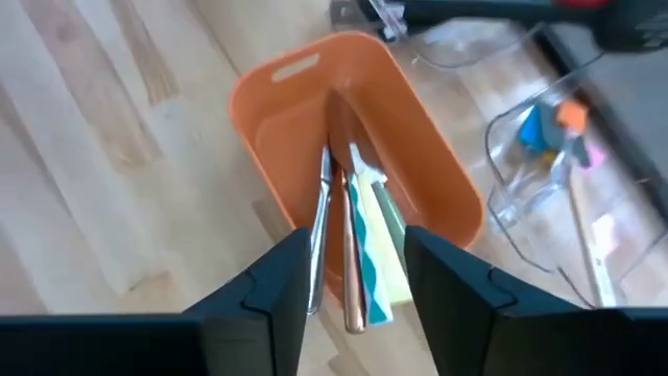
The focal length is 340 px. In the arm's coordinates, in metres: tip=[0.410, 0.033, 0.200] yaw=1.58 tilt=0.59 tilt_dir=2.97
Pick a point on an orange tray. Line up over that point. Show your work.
Orange tray: pixel (273, 125)
Going straight down, the gripper lands at: (321, 254)
Gap right in the image ≈ -0.043 m
Gap up in the image ≈ 0.122 m
Image right, in the arm's axes = (cos(yaw), sin(yaw)) = (cos(1.58), sin(1.58)) = (-0.009, 1.000)
Image up, in the arm's axes = (-sin(yaw), cos(yaw)) = (-1.000, -0.009)
Move = gap right × image right + gap up × image up = -0.043 × (-0.009, 1.000) + 0.122 × (-1.000, -0.009) = (-0.122, -0.044) m
Goal = tip + move = (0.410, 0.033) + (-0.122, -0.044) = (0.288, -0.011) m
Distance to move = √((-0.122)² + (-0.044)²) = 0.130 m
Already lined up (within 0.02 m)? 0.130 ≥ 0.02, so no
